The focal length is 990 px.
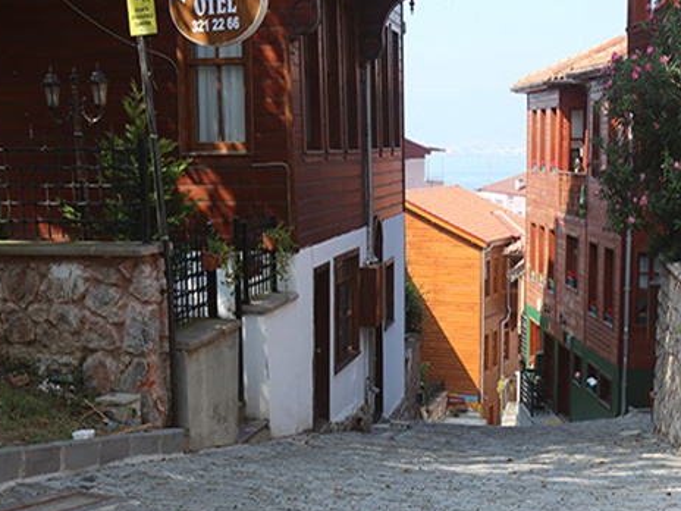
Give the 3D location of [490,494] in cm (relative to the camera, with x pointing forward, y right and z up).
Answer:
(852, 131, -207)

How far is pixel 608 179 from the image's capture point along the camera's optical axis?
13.5 metres

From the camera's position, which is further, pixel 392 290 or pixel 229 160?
pixel 392 290

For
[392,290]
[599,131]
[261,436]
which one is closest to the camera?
[261,436]

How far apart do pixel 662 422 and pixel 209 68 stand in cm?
747

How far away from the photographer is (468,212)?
4057 centimetres

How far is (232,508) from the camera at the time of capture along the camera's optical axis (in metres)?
7.07

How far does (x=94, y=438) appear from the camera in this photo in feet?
25.4

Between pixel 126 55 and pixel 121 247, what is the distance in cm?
421

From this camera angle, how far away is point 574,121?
2629 centimetres

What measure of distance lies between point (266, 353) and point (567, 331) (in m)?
17.7

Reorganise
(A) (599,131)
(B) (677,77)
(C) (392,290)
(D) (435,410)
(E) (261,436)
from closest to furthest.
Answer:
(E) (261,436)
(B) (677,77)
(C) (392,290)
(A) (599,131)
(D) (435,410)

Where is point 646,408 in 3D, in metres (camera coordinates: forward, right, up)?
(20.83, 6.55, -3.29)

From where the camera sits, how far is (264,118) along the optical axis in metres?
11.3

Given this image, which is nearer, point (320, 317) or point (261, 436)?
point (261, 436)

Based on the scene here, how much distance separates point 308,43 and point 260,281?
342cm

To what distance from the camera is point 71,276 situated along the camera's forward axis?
8611 millimetres

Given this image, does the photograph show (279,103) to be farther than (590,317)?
No

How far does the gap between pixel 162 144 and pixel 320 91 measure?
3.62m

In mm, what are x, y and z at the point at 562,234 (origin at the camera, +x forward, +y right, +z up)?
(27151, 6158, 592)

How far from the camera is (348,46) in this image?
14.6 m

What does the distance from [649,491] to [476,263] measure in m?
28.5

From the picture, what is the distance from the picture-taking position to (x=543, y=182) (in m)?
29.2
